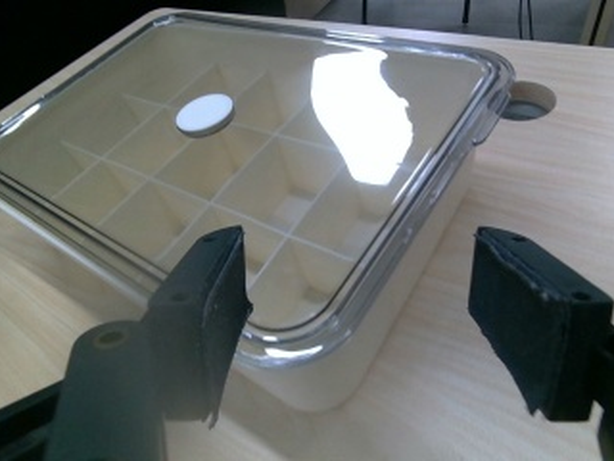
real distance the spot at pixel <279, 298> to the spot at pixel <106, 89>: 23.8 cm.
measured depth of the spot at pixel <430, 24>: 167.2 cm.
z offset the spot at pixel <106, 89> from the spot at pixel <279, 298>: 11.7 cm.
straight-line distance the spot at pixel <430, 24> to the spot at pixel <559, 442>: 181.1 cm.
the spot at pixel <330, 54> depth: 27.5 cm.
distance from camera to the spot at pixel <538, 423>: 17.6 cm.
